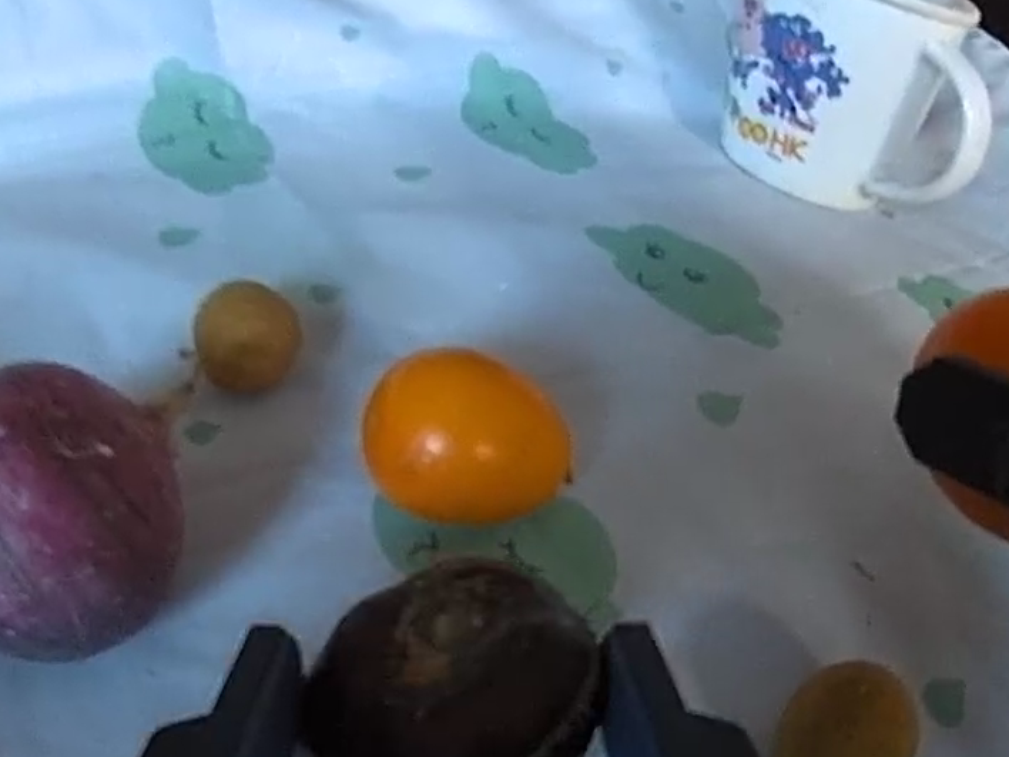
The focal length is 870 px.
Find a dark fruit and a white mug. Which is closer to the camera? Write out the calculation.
Dark fruit: at (453, 699), depth ~ 10.8 cm
White mug: at (848, 43), depth ~ 26.3 cm
Comparison: 10.8 < 26.3
Closer to the camera: dark fruit
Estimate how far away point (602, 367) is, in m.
0.216
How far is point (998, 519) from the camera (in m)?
0.122
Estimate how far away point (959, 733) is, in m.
0.149
